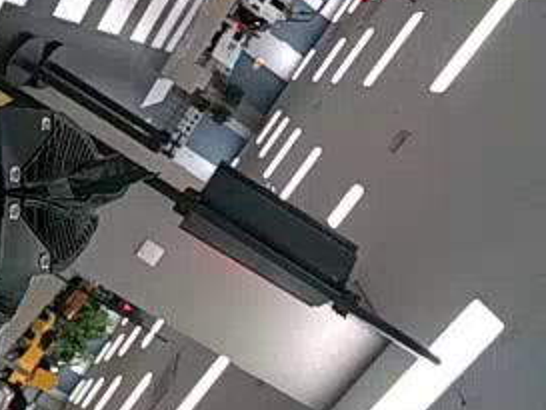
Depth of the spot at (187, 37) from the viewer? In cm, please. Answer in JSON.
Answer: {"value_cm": 621.9}
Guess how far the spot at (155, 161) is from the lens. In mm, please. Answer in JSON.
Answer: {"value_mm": 2737}
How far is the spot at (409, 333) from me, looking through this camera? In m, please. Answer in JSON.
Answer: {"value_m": 2.629}
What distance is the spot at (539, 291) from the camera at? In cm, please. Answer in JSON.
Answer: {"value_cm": 205.4}
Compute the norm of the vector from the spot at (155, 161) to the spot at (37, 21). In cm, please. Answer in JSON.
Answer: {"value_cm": 103.3}
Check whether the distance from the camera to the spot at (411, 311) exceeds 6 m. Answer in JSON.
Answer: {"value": false}
